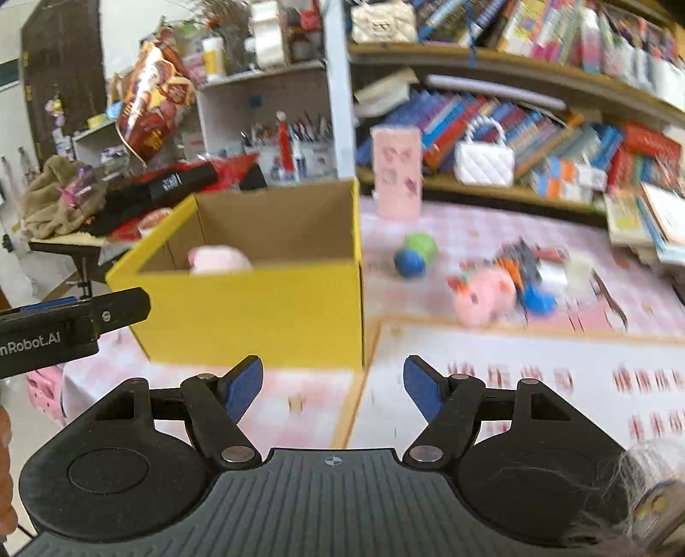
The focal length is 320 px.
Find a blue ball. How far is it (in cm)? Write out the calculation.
Location: (410, 264)
Edge pixels: (395, 265), (423, 259)
Size in pixels = sqrt((423 - 395)^2 + (265 - 259)^2) = 29 px
Physical size ≈ 3.6 cm
Distance from the camera = focal length * physical size / size in pixels = 320 * 3.6 / 29 = 39.7 cm
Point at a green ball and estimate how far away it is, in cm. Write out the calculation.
Location: (422, 242)
Edge pixels: (408, 235), (436, 255)
Size in pixels = sqrt((436 - 408)^2 + (255 - 235)^2) = 34 px
Physical size ≈ 4.6 cm
Distance from the camera = focal length * physical size / size in pixels = 320 * 4.6 / 34 = 43.3 cm
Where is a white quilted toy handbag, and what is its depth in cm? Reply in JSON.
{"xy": [481, 163], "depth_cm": 56.0}
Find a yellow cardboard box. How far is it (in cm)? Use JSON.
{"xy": [293, 312], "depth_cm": 25.4}
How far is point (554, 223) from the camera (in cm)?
52.9
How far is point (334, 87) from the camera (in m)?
0.55
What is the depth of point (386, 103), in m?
0.58
